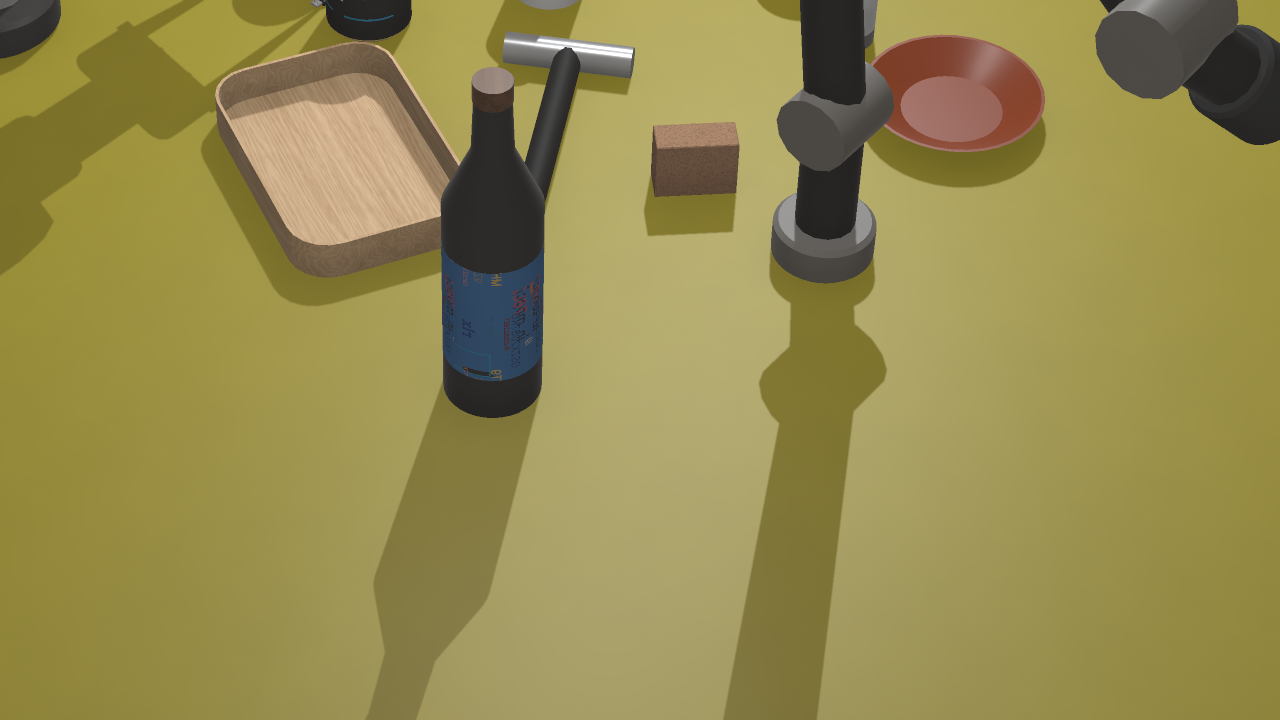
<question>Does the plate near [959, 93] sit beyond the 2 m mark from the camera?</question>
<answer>yes</answer>
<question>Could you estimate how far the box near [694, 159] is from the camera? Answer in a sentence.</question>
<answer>From where the picture was taken, the box near [694, 159] is about 2.59 m away.</answer>
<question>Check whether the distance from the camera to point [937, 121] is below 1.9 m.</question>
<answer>no</answer>
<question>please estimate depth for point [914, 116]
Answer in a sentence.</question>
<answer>The photo places point [914, 116] at a depth of 2.69 m.</answer>
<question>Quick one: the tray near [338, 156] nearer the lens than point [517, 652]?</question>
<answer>no</answer>
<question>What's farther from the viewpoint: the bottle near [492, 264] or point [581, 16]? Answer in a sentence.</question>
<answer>Of the bottle near [492, 264] and point [581, 16], the more remote from the camera is point [581, 16].</answer>
